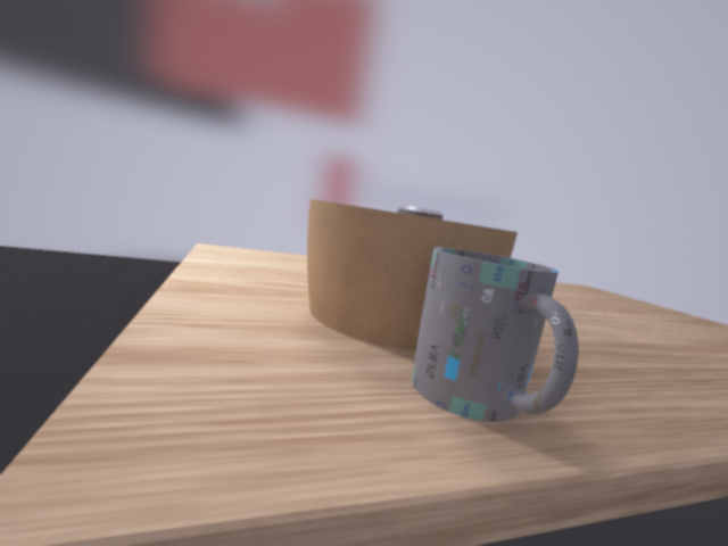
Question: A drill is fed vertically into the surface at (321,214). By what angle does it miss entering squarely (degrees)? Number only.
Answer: 88

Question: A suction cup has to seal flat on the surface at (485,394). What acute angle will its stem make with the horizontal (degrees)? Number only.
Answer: 2

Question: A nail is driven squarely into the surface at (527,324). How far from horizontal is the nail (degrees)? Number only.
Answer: 1

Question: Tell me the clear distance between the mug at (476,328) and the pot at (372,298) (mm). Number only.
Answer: 12

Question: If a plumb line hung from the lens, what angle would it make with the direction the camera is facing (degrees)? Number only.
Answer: 80

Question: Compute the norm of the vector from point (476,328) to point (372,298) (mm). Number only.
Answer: 106

